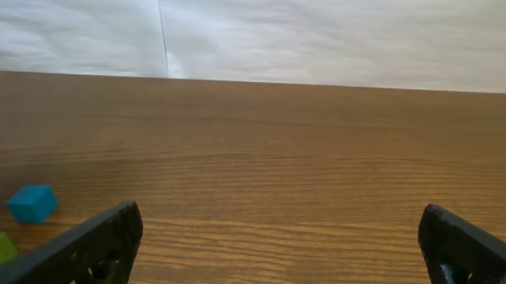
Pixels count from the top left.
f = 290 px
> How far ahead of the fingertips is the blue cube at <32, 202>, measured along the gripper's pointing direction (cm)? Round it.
14 cm.
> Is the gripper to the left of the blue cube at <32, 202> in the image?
No.
